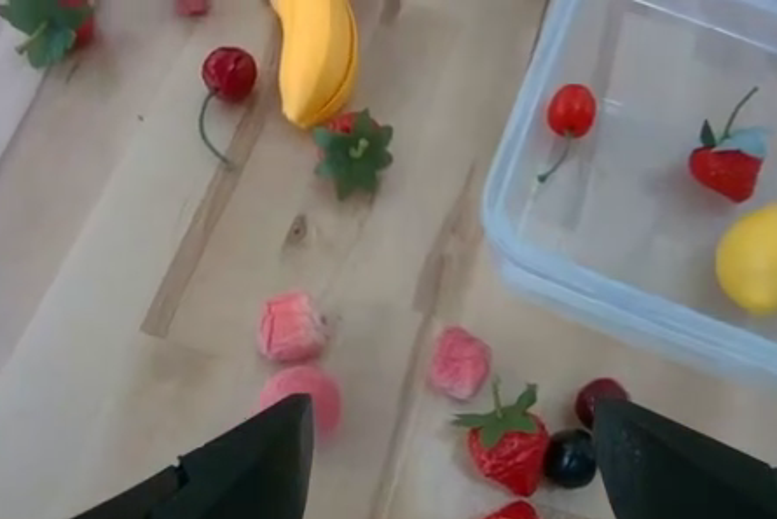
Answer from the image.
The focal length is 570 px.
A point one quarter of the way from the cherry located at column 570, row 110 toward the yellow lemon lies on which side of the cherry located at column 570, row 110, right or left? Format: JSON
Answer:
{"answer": "right"}
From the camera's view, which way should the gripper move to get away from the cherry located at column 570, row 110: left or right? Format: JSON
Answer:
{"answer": "left"}
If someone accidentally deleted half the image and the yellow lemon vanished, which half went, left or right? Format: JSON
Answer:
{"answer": "right"}
